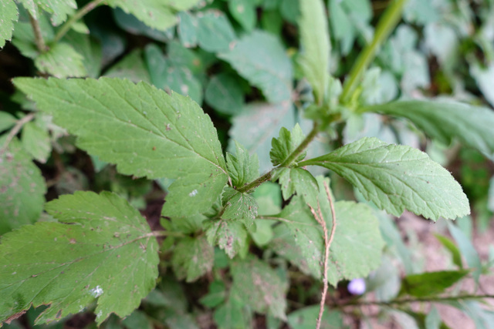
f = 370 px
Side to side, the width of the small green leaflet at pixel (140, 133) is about 31 millimetres.
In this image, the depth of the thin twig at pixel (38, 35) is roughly 172 millimetres.
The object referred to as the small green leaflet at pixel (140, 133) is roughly 80 millimetres long.
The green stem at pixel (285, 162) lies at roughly 140 millimetres from the camera.
